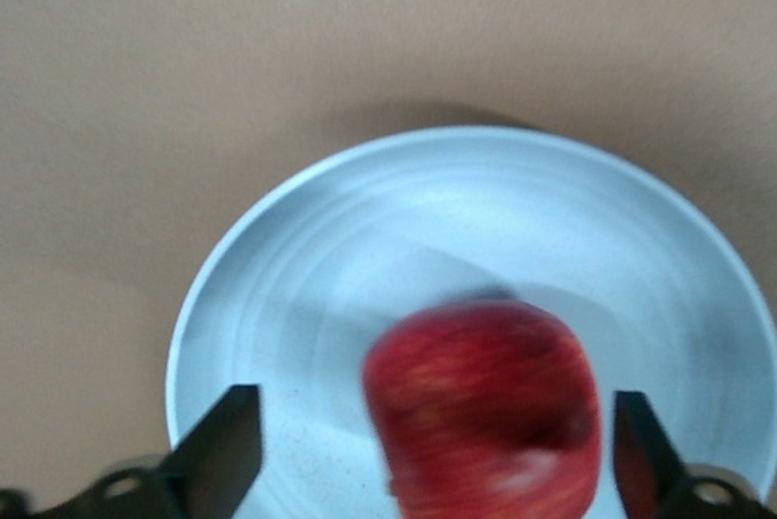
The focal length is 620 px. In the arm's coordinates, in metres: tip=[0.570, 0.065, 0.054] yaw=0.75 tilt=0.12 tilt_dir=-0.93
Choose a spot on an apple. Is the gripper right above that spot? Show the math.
Apple: pixel (480, 388)
Going straight down, the gripper lands at: (439, 413)
Gap right in the image ≈ 0.011 m
Gap up in the image ≈ 0.006 m
Image right, in the arm's axes = (cos(yaw), sin(yaw)) = (cos(0.75), sin(0.75)) = (0.732, 0.682)
Image up, in the arm's axes = (-sin(yaw), cos(yaw)) = (-0.682, 0.732)
Move = gap right · image right + gap up · image up = 0.011 · (0.732, 0.682) + 0.006 · (-0.682, 0.732) = (0.004, 0.012) m
Target = tip + move = (0.570, 0.065) + (0.004, 0.012) = (0.574, 0.077) m
Distance to move = √(0.004² + 0.012²) = 0.013 m
Lined up (within 0.02 m)? 0.013 < 0.02, so yes
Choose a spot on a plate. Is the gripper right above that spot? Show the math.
Plate: pixel (410, 222)
Going straight down, the gripper lands at: (439, 413)
Gap right in the image ≈ -0.011 m
Gap up in the image ≈ 0.043 m
Image right, in the arm's axes = (cos(yaw), sin(yaw)) = (cos(0.75), sin(0.75)) = (0.732, 0.682)
Image up, in the arm's axes = (-sin(yaw), cos(yaw)) = (-0.682, 0.732)
Move = gap right · image right + gap up · image up = -0.011 · (0.732, 0.682) + 0.043 · (-0.682, 0.732) = (-0.037, 0.024) m
Target = tip + move = (0.570, 0.065) + (-0.037, 0.024) = (0.533, 0.089) m
Distance to move = √((-0.037)² + 0.024²) = 0.044 m
Lined up (within 0.02 m)? 0.044 ≥ 0.02, so no
